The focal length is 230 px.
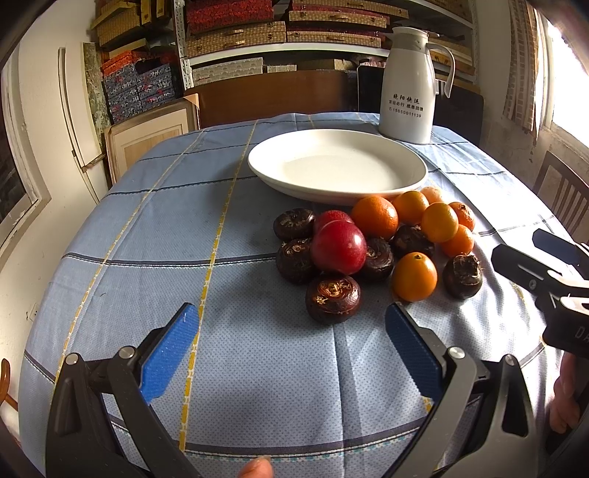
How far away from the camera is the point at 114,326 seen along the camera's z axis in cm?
15.3

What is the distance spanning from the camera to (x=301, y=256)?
0.586 ft

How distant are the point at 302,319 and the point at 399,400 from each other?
0.093 metres

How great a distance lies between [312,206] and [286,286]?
0.373ft

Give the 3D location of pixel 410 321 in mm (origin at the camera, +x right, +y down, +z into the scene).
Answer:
(53, 35, 85)

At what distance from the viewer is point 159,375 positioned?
0.212ft

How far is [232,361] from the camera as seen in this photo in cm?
13.7

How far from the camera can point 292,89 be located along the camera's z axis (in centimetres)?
101.3

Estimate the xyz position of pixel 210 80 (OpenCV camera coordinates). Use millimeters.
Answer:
(-443, -893, 957)

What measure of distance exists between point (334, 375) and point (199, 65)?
140.5 cm

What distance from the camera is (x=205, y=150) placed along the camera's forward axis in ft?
1.474

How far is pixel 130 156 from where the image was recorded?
101.6 centimetres

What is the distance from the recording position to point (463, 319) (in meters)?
0.139

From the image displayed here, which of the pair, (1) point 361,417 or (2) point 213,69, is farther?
(2) point 213,69

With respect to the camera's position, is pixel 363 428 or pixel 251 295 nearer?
pixel 363 428

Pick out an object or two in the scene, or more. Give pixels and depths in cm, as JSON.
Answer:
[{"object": "blue checked tablecloth", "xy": [155, 235], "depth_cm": 24.5}, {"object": "empty white plate", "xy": [337, 165], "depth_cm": 33.2}]

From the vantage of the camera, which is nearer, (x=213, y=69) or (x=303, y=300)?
(x=303, y=300)

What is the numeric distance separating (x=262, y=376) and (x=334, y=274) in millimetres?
89
